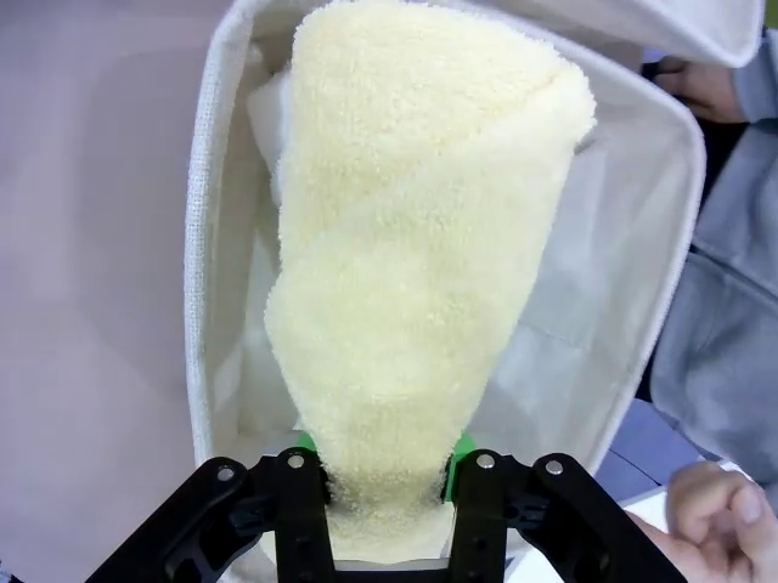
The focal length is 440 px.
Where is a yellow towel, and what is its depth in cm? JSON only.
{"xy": [439, 122], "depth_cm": 8.3}
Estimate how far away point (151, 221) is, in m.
0.225
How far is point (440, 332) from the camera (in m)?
0.099
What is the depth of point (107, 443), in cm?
27.3
